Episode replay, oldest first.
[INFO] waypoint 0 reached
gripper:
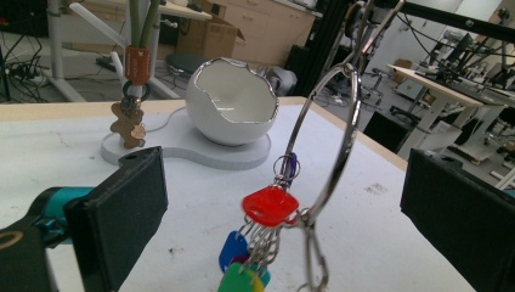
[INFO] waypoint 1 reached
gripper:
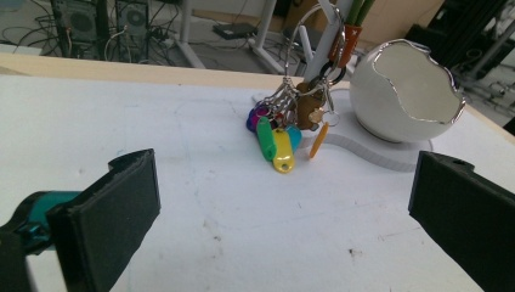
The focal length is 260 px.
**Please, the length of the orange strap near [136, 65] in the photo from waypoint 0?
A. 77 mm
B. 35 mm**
B

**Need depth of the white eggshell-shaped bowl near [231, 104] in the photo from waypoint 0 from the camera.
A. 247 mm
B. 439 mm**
B

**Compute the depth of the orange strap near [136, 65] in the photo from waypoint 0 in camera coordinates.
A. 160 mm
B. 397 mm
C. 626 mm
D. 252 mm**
D

